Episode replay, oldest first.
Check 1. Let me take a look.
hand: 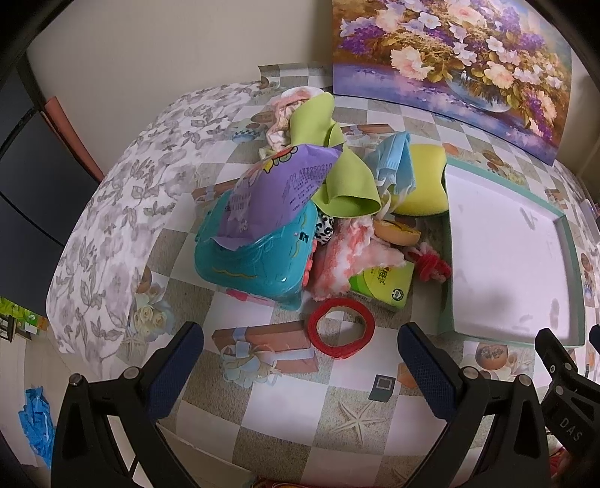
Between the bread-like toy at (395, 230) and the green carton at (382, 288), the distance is 0.05 m.
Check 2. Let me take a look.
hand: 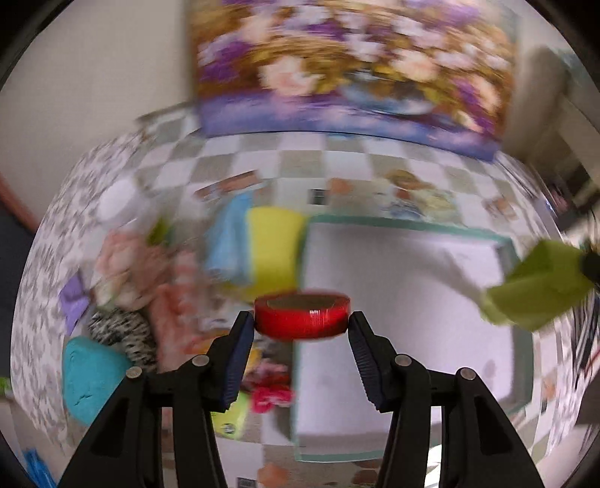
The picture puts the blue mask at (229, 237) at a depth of 0.18 m.
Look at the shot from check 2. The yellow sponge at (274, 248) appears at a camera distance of 0.20 m.
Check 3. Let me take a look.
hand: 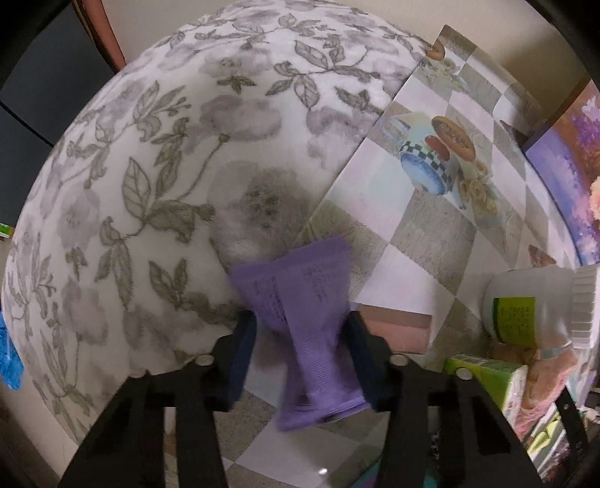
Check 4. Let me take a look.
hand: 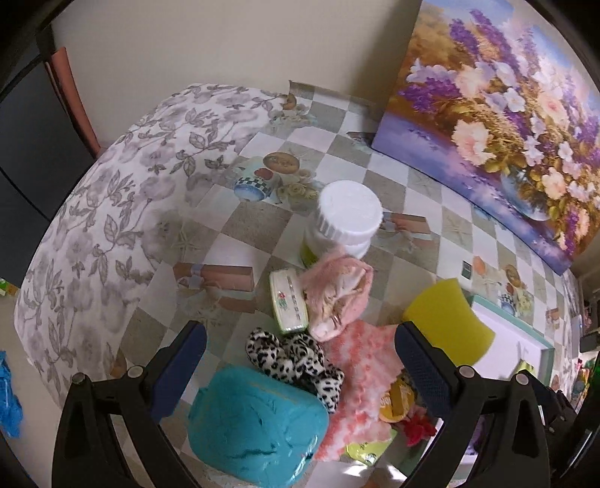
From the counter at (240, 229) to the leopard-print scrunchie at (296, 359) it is 0.16 m.
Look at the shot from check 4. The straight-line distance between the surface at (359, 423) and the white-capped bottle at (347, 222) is 0.16 m.
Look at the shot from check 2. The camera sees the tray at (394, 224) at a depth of 0.23 m.
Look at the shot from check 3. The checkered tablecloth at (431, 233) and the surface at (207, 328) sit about 0.16 m from each other.
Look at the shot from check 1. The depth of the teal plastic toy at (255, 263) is 0.14 m.
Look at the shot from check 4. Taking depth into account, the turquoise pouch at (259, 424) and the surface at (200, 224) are 0.22 m apart.
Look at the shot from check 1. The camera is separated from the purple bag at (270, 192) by 0.11 m.
